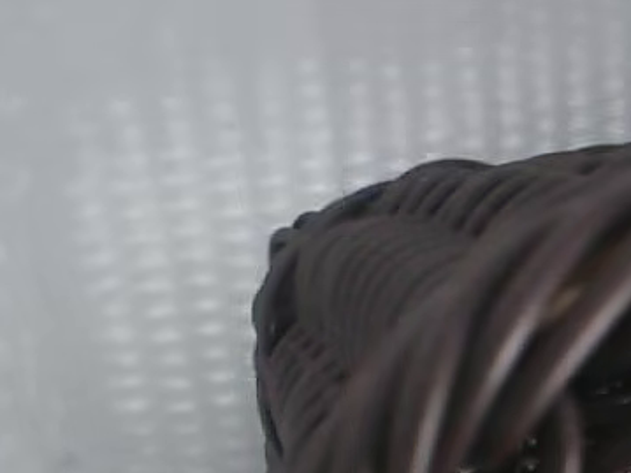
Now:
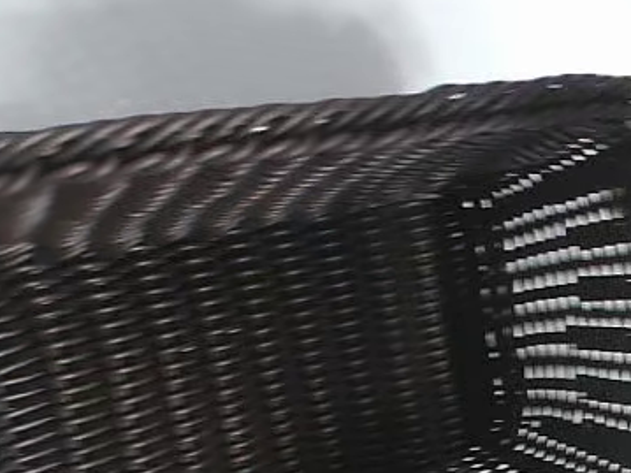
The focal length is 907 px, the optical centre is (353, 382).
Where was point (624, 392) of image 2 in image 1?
out of view
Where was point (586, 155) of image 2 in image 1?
out of view
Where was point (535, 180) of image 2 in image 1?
out of view
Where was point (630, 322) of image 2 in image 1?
out of view
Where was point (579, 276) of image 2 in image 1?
out of view
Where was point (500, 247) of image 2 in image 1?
out of view
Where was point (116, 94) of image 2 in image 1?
out of view
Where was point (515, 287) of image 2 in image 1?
out of view
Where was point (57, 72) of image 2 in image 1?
out of view
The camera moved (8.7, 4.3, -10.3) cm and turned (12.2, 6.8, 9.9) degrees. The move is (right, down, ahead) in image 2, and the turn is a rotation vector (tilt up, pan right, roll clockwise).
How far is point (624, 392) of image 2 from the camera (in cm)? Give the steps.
In image 1: out of view, so can't triangulate
Depth by eye: about 36.7 cm
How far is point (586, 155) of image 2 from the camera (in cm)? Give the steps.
In image 1: out of view, so can't triangulate
Depth by eye: about 35.5 cm
